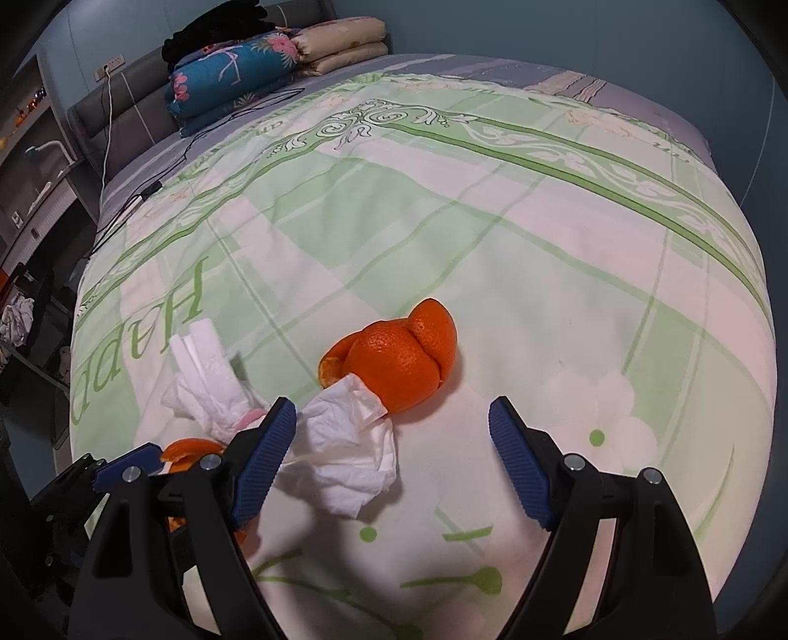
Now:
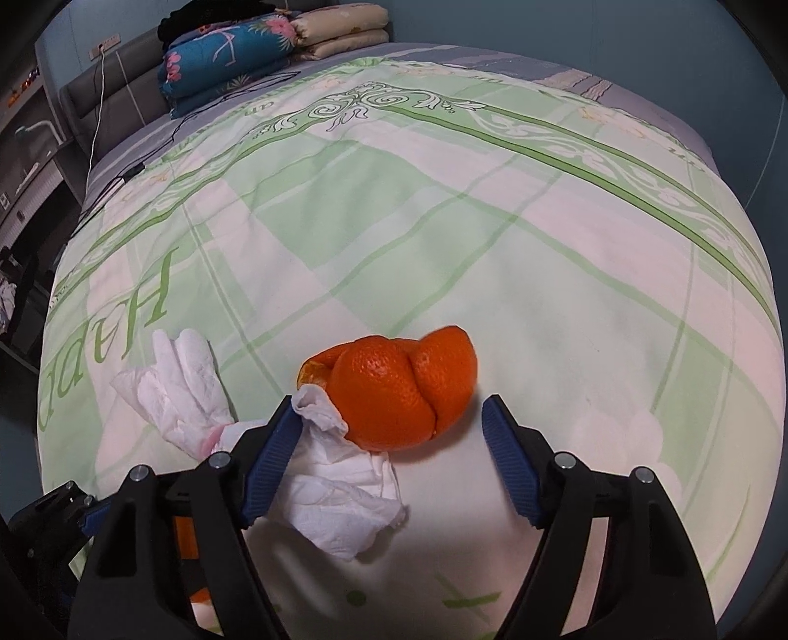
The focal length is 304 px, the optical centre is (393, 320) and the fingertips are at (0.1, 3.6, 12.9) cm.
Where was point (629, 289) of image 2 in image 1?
[601, 272]
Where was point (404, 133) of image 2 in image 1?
[404, 149]
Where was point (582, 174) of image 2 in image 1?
[563, 175]
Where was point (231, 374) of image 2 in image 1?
[263, 354]
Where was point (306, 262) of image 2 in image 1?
[324, 264]
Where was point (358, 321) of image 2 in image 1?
[369, 307]
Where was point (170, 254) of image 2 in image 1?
[200, 263]
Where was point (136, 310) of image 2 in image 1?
[173, 311]
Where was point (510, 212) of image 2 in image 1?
[495, 215]
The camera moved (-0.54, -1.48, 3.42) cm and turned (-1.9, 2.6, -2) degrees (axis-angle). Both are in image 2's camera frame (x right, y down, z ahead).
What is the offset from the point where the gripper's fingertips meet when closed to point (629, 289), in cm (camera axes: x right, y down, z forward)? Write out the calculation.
Same point in image 1: (601, 272)
Lens distortion: too large to triangulate
Depth ~ 13.6 cm
Right of the camera ~ 13.7 cm
Down from the camera ~ -1.8 cm
From the fingertips = (right, down, depth) - fingertips = (13.7, -1.8, 13.6) - (0.1, 3.6, 12.9) = (13.6, -5.4, 0.7) cm
Between the fingers? no
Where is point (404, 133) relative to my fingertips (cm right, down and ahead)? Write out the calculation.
Same point in image 1: (404, 149)
Lens distortion: too large to triangulate
Depth ~ 26.7 cm
Right of the camera ~ 1.1 cm
Down from the camera ~ -19.0 cm
From the fingertips = (right, down, depth) - fingertips = (1.1, -19.0, 26.7) - (0.1, 3.6, 12.9) = (1.0, -22.6, 13.8) cm
Between the fingers? no
